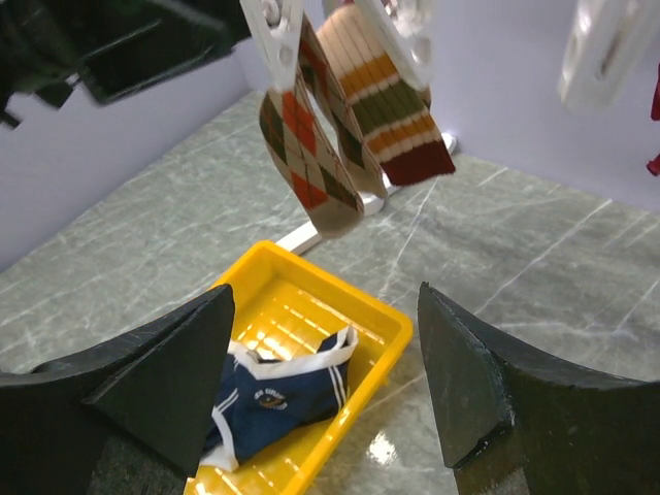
How far from the camera would you say the point at column 301, row 250 is in inches? Just the number. 23.7
Estimate the distance between the camera and the point at column 197, row 400. I need it in inches. Just the number. 4.5
Need to know the nearer one: the point at column 60, row 29 or the point at column 285, row 140. point at column 60, row 29
Which lies at a shorter distance from the camera: the point at column 85, row 392 or the point at column 456, row 279? point at column 85, row 392
